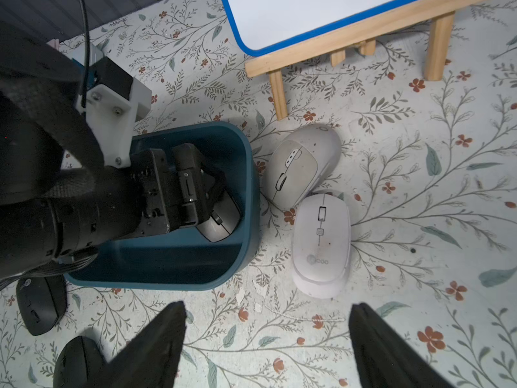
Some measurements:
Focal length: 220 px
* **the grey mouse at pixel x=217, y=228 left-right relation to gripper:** Left.
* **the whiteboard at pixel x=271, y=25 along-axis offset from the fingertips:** 19.1 centimeters.
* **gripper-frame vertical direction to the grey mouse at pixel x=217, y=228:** Down.
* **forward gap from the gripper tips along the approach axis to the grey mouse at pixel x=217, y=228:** 14.5 centimeters.
